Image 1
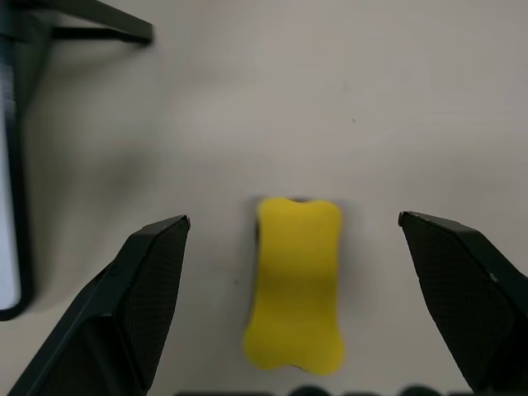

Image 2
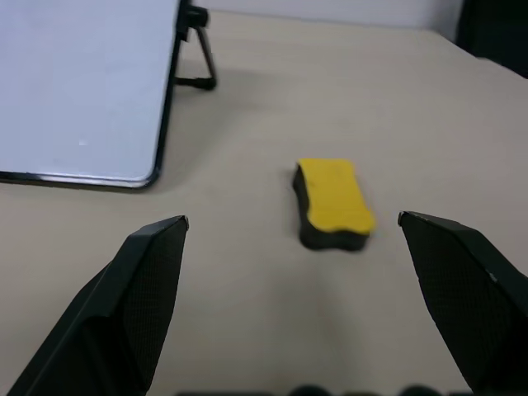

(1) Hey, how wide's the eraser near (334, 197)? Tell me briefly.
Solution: Probably around 0.039 m.
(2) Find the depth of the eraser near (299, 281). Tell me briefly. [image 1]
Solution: 0.138 m or so.
